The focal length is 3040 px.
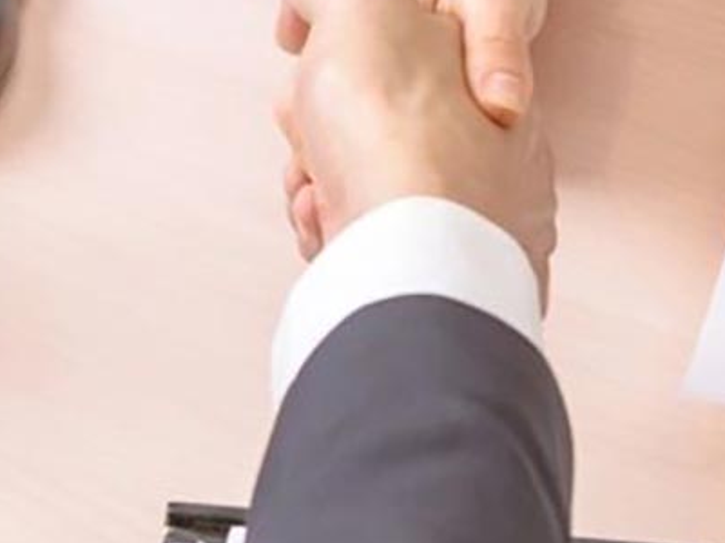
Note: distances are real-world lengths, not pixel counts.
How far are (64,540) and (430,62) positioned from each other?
0.64 ft

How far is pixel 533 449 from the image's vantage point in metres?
0.76

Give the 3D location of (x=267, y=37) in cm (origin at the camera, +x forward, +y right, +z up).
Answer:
(105, -3, 8)

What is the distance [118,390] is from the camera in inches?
35.5

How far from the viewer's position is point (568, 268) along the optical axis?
0.96m

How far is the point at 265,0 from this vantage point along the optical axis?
1.07 meters

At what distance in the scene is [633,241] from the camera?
0.98 meters

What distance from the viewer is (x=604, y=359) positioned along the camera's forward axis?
0.93 m

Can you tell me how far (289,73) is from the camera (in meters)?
1.03

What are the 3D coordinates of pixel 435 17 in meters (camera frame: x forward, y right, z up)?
(0.97, 0.02, 0.08)

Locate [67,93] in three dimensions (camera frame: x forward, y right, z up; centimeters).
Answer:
(101, -10, 6)

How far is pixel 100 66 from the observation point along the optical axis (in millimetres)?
1029

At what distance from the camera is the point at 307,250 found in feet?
3.08

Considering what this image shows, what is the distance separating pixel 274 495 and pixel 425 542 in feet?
0.17
